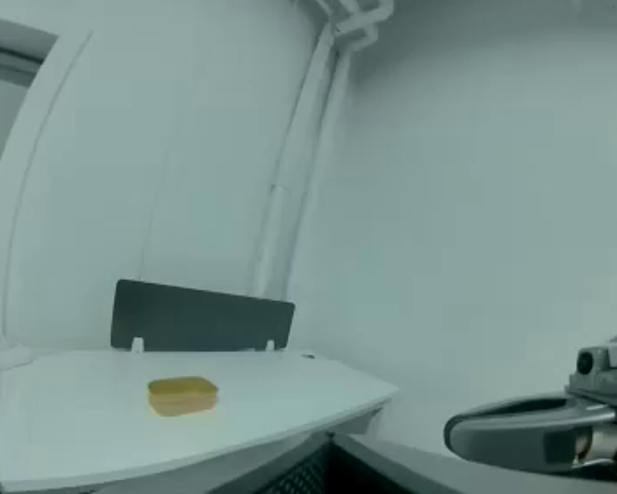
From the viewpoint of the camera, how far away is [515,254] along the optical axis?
0.88 m

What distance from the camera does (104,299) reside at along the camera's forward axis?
82.3 centimetres

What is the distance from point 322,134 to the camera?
1560 millimetres

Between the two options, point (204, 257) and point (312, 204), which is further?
point (312, 204)

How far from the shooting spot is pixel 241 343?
109.8 centimetres

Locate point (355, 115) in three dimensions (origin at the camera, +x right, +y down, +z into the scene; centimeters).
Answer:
(28.7, -84.6, 164.5)

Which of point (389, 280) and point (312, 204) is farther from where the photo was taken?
point (312, 204)

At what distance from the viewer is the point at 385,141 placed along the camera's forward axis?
1.44m

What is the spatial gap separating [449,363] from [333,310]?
25.09 inches

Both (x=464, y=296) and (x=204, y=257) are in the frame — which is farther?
(x=204, y=257)

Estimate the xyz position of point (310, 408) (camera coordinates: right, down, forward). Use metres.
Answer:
(0.000, 0.467, 0.677)

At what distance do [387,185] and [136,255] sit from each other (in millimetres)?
1182

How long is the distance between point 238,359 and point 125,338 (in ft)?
1.42

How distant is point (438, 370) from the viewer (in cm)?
93.6

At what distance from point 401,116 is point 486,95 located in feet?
1.50

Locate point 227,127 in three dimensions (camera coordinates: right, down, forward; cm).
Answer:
(-36.5, -55.0, 118.5)

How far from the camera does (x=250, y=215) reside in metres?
1.28

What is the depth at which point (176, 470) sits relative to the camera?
0.36m

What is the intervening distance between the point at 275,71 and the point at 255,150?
0.49 meters

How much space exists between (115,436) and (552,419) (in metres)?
0.63

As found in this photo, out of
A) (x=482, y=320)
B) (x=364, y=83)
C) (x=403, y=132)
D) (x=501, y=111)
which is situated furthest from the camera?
(x=364, y=83)

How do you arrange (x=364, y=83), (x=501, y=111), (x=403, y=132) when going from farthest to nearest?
(x=364, y=83)
(x=403, y=132)
(x=501, y=111)

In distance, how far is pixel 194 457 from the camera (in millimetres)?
381
